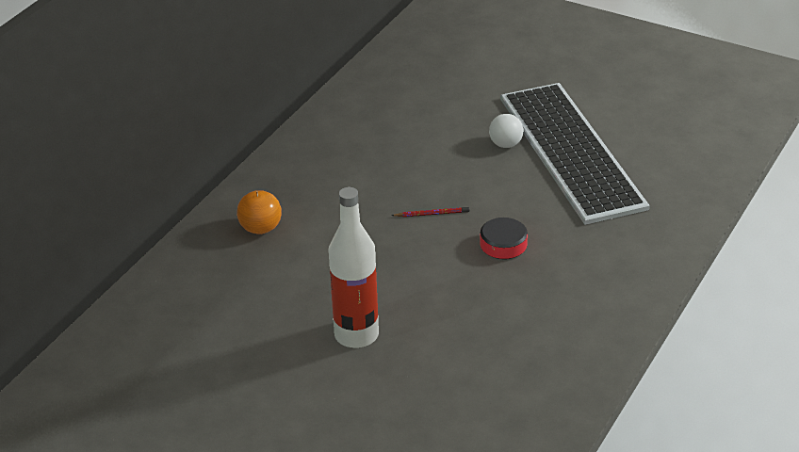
What is the direct line distance between the bottle at pixel <353, 277> and the ball at pixel <506, 130>, in feet?
2.0
how far away is the can at pixel <503, 238> from the camera in this shot
Report lengths in feet.
8.9
I'd like the distance from the camera to the ball at pixel <506, 130>. Report lengths in feet.
9.7
The keyboard at pixel <574, 154> to the can at pixel <503, 238>, how far, in feet?
1.0
